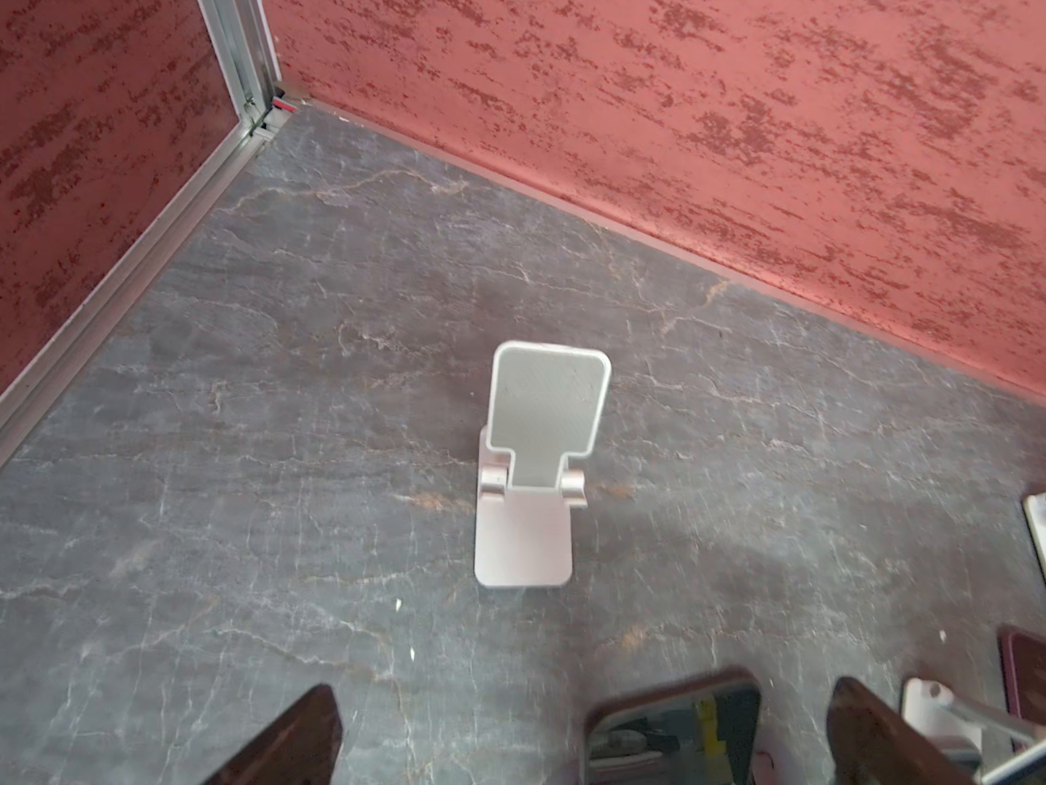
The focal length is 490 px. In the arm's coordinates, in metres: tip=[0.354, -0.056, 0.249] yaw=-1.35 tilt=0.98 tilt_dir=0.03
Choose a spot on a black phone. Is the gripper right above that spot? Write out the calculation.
Black phone: pixel (669, 743)
Going straight down, the gripper lands at: (478, 702)
Offset right in the picture ≈ 0.057 m
Offset up in the picture ≈ -0.013 m
Picture right, in the arm's axes = (cos(yaw), sin(yaw)) = (cos(-1.35), sin(-1.35)) = (0.219, -0.976)
Picture up, in the arm's axes = (-sin(yaw), cos(yaw)) = (0.976, 0.219)
Move = offset right × picture right + offset up × picture up = 0.057 × (0.219, -0.976) + (-0.013) × (0.976, 0.219) = (0.000, -0.058) m
New position = tip + move = (0.354, -0.056) + (0.000, -0.058) = (0.354, -0.114) m
Length of the move = √(0.000² + (-0.058)²) = 0.058 m
Lined up (within 0.02 m)? 0.058 ≥ 0.02, so no
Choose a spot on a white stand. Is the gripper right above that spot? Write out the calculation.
White stand: pixel (547, 381)
Going straight down, the gripper lands at: (478, 702)
Offset right in the picture ≈ 0.015 m
Offset up in the picture ≈ 0.148 m
Picture right, in the arm's axes = (cos(yaw), sin(yaw)) = (cos(-1.35), sin(-1.35)) = (0.219, -0.976)
Picture up, in the arm's axes = (-sin(yaw), cos(yaw)) = (0.976, 0.219)
Move = offset right × picture right + offset up × picture up = 0.015 × (0.219, -0.976) + 0.148 × (0.976, 0.219) = (0.148, 0.018) m
New position = tip + move = (0.354, -0.056) + (0.148, 0.018) = (0.502, -0.038) m
Length of the move = √(0.148² + 0.018²) = 0.149 m
Lined up (within 0.02 m)? 0.149 ≥ 0.02, so no
